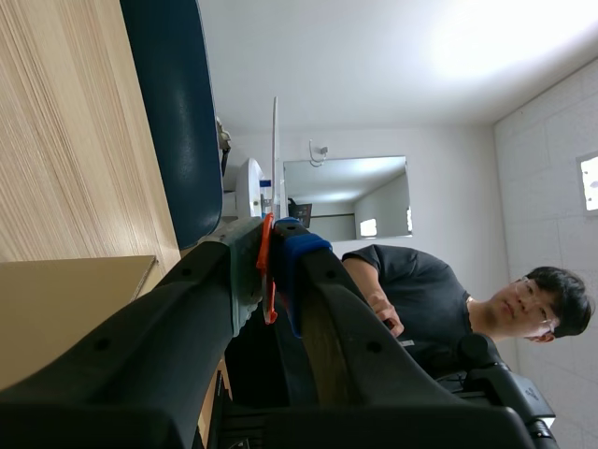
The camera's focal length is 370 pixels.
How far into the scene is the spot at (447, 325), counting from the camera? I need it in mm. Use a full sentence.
The spot at (447, 325) appears at a camera distance of 1066 millimetres.
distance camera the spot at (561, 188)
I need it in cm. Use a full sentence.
Measured from the camera, the spot at (561, 188) is 208.6 centimetres away.
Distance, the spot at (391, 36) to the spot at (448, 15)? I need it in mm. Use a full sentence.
The spot at (391, 36) and the spot at (448, 15) sit about 247 millimetres from each other.
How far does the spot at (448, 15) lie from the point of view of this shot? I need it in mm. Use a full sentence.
The spot at (448, 15) sits 1474 millimetres from the camera.
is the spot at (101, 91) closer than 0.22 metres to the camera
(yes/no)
No.
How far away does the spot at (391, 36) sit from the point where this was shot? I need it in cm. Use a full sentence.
The estimated depth of the spot at (391, 36) from the camera is 161.9 centimetres.
